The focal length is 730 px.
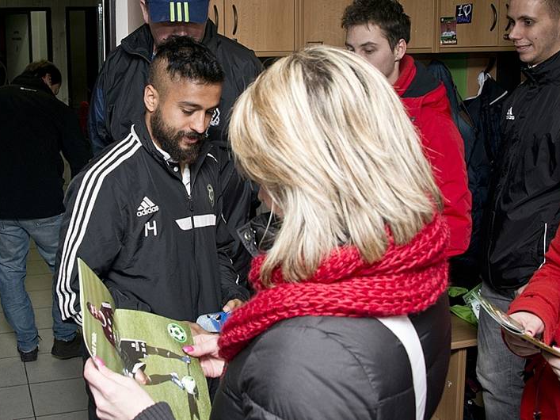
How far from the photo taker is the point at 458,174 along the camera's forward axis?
9.01ft

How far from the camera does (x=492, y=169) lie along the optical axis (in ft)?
11.2

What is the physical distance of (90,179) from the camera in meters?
2.09

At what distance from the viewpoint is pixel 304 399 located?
1075 mm

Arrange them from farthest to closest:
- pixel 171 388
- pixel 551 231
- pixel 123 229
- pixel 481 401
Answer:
1. pixel 481 401
2. pixel 551 231
3. pixel 123 229
4. pixel 171 388

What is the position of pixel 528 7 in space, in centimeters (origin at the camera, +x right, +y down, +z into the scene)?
(95, -77, 279)

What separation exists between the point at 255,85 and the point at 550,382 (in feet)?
3.78

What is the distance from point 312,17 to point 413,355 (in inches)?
113

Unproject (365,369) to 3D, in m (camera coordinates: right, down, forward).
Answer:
(0.13, 0.24, 1.10)

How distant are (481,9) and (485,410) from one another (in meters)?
2.32

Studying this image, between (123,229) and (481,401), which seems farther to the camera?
(481,401)

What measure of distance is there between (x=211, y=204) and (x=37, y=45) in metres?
9.25

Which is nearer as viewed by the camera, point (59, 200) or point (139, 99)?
point (139, 99)

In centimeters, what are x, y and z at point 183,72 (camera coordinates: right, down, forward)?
(-29, -42, 222)

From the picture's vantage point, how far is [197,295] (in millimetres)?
2244

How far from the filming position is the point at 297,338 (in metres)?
1.11

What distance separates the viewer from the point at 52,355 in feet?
14.7

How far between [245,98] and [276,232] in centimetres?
24

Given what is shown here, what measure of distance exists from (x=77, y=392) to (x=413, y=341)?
3.21 meters

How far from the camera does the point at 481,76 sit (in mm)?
4123

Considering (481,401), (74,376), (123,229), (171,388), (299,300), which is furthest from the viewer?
(74,376)

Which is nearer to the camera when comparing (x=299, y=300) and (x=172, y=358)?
(x=299, y=300)

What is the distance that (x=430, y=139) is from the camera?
275cm
